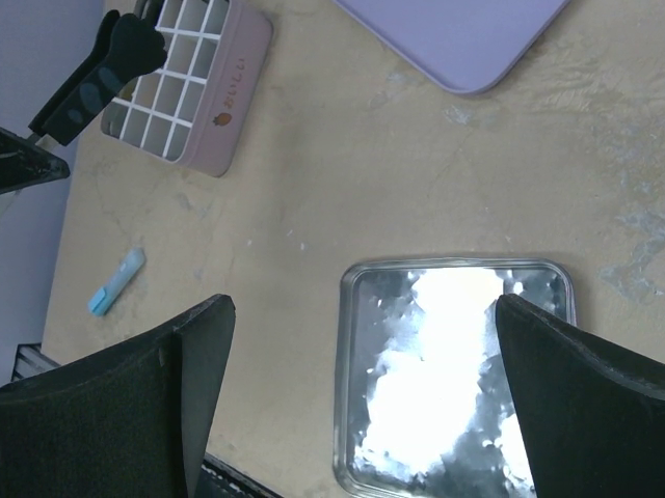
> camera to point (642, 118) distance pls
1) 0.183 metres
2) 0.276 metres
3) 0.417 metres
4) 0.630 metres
2) 0.276 metres
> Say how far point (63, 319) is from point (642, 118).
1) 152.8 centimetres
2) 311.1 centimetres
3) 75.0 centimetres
3) 75.0 centimetres
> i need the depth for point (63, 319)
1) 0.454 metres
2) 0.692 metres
2) 0.692 metres
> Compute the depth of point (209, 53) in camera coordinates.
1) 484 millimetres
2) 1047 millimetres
1) 484 millimetres
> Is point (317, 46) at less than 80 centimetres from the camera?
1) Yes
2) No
1) Yes
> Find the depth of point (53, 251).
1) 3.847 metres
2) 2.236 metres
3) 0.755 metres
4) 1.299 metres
3) 0.755 metres
